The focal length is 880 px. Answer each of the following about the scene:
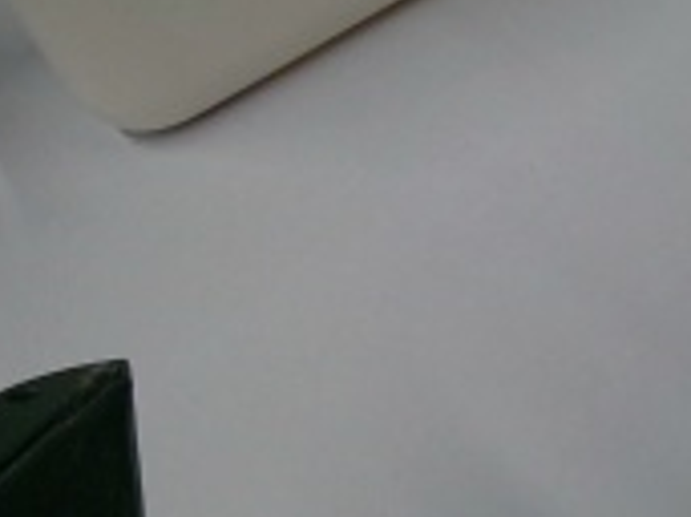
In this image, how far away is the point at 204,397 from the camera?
257 mm

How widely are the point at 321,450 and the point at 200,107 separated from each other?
0.562 feet

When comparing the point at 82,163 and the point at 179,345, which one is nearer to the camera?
the point at 179,345

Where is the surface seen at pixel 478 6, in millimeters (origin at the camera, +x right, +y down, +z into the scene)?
(55, -102, 360)

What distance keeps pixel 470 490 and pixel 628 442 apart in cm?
3.9

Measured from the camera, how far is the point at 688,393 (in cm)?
20.0

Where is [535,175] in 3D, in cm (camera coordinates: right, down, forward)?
(6.0, -2.6, 27.6)

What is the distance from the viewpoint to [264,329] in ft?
0.878

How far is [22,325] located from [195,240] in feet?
0.208

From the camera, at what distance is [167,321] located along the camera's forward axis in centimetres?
28.6

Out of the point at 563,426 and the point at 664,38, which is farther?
the point at 664,38

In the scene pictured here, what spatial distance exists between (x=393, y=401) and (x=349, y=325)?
34 mm

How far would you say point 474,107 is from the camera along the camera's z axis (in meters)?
0.313

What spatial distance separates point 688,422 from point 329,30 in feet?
0.742

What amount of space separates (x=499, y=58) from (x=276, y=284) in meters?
0.123

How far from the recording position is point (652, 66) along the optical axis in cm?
29.6

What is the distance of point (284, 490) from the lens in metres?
0.224

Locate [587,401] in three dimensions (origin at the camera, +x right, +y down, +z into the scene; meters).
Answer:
(0.060, 0.035, 0.210)

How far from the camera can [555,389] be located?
0.216 metres

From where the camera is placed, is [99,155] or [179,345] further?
[99,155]

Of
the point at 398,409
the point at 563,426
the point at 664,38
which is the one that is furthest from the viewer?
the point at 664,38

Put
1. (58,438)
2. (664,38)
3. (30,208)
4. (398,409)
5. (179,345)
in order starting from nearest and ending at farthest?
(58,438) < (398,409) < (179,345) < (664,38) < (30,208)

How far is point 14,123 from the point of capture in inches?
16.26
